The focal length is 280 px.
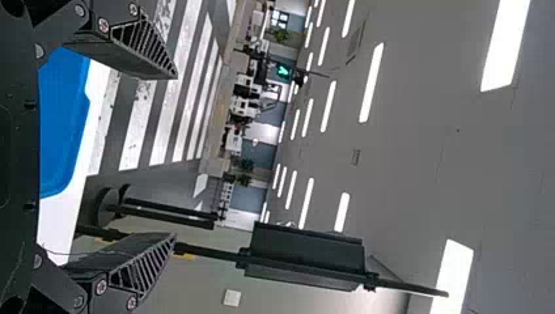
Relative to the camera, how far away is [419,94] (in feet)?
9.988

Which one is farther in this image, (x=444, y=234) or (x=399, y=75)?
(x=399, y=75)

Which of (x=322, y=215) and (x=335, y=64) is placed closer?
(x=322, y=215)

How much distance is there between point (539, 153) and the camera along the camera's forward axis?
1620 millimetres

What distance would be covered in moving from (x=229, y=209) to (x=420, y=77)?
9.790 meters

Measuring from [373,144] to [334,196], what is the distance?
1.397 m

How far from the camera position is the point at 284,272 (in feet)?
5.466

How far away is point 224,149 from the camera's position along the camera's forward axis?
9.048 metres

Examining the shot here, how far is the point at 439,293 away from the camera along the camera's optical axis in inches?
66.22

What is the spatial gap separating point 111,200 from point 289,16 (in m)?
11.402

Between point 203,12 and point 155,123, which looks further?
point 203,12

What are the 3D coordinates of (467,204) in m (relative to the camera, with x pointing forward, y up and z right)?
(2.053, -0.359, 1.389)

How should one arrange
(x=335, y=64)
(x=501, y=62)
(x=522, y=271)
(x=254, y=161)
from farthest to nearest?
(x=254, y=161) → (x=335, y=64) → (x=501, y=62) → (x=522, y=271)

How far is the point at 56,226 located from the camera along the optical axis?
46.8 cm

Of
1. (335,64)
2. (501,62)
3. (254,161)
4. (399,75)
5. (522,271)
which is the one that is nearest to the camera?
(522,271)

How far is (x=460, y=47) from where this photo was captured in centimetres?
254.8

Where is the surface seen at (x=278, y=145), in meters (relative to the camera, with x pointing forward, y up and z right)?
(11.855, 0.416, 0.011)

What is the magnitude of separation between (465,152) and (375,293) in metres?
1.386

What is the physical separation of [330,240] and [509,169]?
1.235 meters

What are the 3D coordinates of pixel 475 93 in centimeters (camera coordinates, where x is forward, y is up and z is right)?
(222.6, 49.5, 156.9)

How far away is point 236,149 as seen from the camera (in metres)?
9.261

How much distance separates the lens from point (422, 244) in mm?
2450

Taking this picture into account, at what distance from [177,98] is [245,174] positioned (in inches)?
331.05
